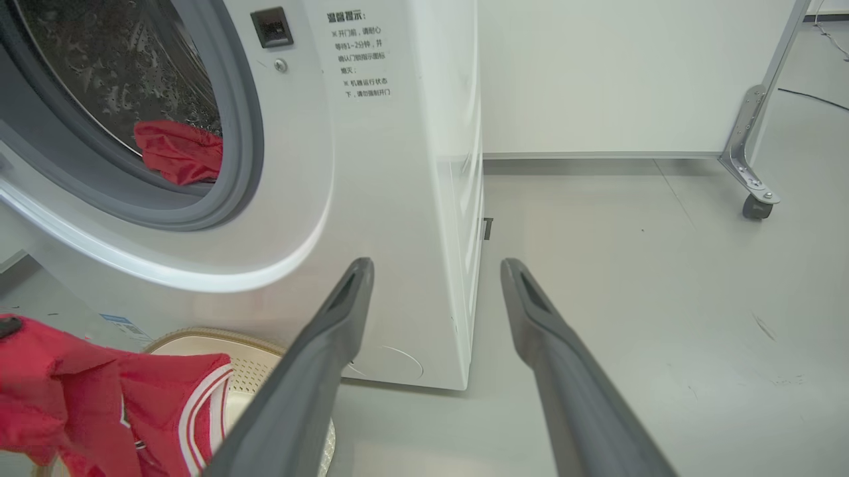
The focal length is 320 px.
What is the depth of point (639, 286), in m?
0.576
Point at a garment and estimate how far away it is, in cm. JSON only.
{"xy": [181, 150], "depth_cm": 37.4}
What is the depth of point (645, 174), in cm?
84.2
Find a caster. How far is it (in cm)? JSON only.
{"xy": [756, 209], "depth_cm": 64.2}
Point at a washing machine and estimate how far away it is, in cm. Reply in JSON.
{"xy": [331, 83], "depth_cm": 19.9}
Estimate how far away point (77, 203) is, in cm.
35.1
